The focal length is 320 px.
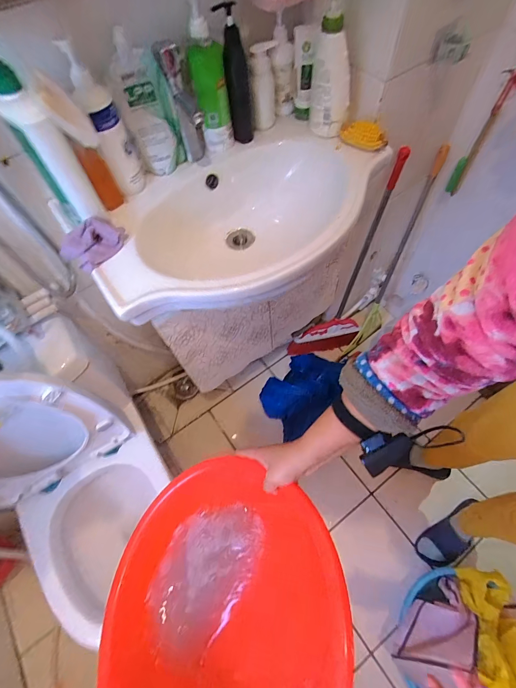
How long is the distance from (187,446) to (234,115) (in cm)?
113.4

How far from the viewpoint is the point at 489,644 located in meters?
0.77

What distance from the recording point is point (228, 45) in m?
0.59

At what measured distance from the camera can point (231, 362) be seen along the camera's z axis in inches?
38.61

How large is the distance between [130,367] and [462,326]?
1.26m

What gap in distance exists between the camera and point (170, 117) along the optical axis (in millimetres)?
616

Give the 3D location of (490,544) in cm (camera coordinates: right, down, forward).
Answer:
(77.2, 66.4, 107.2)

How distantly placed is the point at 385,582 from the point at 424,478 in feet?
1.21

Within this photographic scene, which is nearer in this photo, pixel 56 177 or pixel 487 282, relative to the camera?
pixel 487 282

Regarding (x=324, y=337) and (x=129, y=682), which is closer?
(x=129, y=682)

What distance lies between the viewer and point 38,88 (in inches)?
16.55

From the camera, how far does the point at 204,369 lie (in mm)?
926

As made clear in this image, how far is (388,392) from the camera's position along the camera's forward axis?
39.9 cm

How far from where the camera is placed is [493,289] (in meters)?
0.26

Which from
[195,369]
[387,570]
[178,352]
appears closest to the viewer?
[178,352]

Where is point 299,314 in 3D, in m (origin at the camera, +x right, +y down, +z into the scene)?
(0.136, -0.095, 1.055)

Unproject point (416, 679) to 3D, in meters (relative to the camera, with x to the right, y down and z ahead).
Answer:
(0.399, 0.844, 0.813)

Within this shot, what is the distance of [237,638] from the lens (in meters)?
0.58

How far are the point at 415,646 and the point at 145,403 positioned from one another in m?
1.19

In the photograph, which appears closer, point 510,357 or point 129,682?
point 510,357

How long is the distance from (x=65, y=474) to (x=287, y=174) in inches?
36.80

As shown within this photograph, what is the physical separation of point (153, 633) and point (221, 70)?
107.5 cm

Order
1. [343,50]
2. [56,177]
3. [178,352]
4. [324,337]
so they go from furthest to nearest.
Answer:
[324,337]
[178,352]
[343,50]
[56,177]
